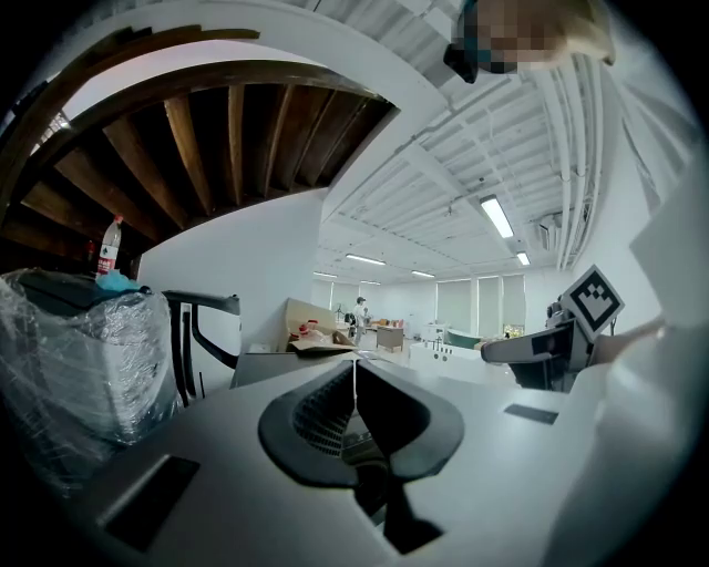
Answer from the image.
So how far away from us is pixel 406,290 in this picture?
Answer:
About 599.3 cm
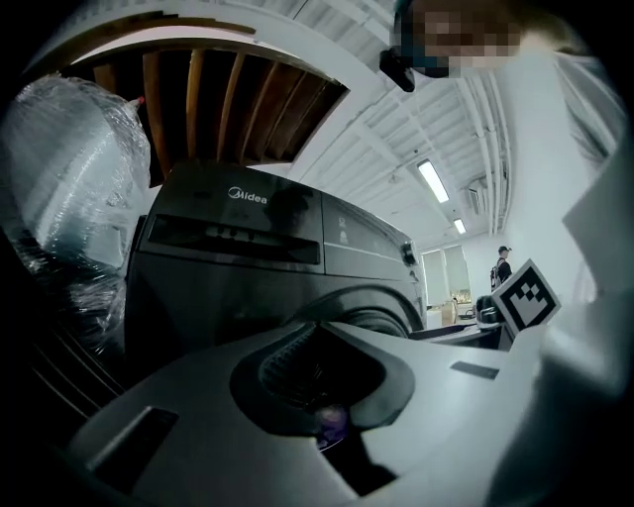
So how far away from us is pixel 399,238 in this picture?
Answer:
About 34.3 cm
